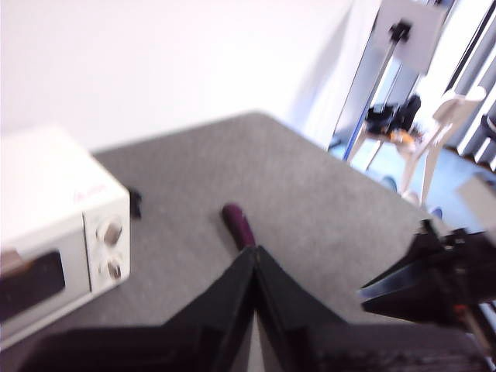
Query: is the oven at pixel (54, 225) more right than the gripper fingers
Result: No.
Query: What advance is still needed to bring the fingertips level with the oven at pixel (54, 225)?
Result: 26cm.
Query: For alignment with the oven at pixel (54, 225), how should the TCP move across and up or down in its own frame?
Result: 23cm left; 11cm down.
